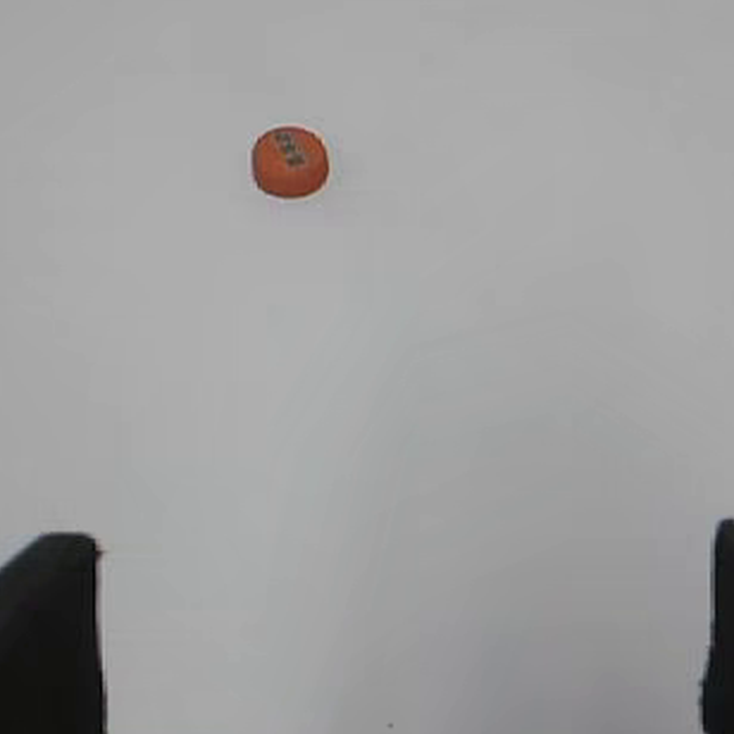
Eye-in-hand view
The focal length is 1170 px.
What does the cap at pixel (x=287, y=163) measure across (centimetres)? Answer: 3.0
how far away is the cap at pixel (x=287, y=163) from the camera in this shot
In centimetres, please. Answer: 45.6
